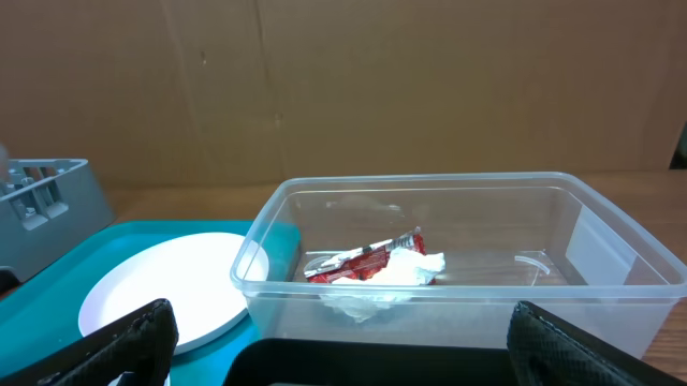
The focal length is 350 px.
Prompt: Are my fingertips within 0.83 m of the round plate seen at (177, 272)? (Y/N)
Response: Y

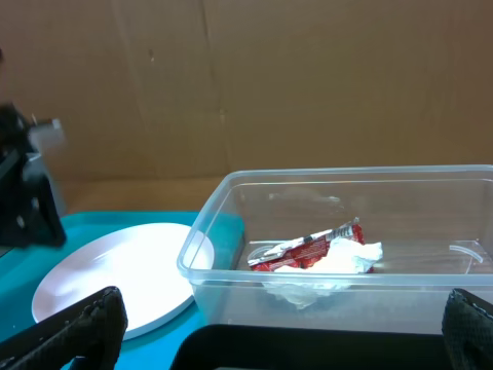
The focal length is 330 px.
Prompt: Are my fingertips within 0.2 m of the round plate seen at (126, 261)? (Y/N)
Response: N

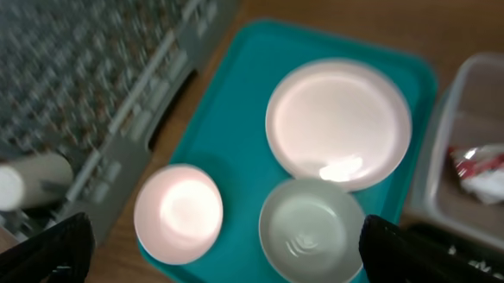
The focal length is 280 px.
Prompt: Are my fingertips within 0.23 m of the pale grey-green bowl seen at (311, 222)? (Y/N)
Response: N

